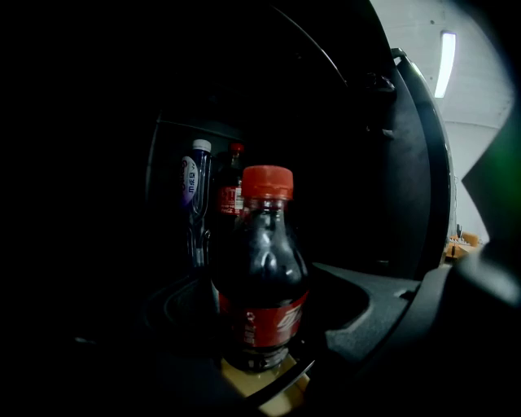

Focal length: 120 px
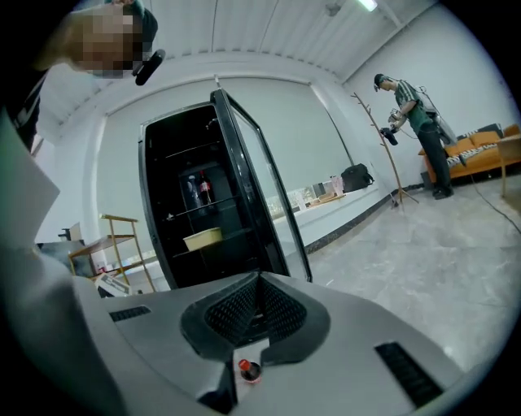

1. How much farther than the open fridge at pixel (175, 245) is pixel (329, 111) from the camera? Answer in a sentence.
The extra depth of pixel (329, 111) over the open fridge at pixel (175, 245) is 128.9 cm.
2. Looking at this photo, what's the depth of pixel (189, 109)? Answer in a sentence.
From where the picture was taken, pixel (189, 109) is about 39.5 cm away.
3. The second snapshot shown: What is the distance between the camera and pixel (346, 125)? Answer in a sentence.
Looking through the camera, pixel (346, 125) is about 157.2 cm away.
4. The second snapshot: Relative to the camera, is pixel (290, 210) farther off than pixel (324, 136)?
No
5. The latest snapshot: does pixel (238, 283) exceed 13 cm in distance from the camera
No
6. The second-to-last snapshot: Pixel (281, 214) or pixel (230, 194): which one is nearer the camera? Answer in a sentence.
Looking at pixel (281, 214) and pixel (230, 194), what sits nearer the lens is pixel (281, 214).
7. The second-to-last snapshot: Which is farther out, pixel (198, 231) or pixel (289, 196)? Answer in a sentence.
Ranking pixel (198, 231) and pixel (289, 196) by depth, the farther comes out as pixel (198, 231).
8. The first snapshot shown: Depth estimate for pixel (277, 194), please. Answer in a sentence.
The camera sees pixel (277, 194) at a depth of 8.7 cm.
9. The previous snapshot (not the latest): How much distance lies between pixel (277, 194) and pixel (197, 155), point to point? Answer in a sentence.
Pixel (277, 194) and pixel (197, 155) are 14.8 cm apart.
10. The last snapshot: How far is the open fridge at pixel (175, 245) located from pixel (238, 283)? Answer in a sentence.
The estimated distance from pixel (238, 283) to the open fridge at pixel (175, 245) is 46.1 cm.
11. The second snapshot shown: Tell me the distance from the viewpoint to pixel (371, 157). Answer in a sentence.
From the lens, pixel (371, 157) is about 154.6 cm away.
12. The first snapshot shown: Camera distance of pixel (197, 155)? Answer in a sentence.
Looking through the camera, pixel (197, 155) is about 16.6 cm away.
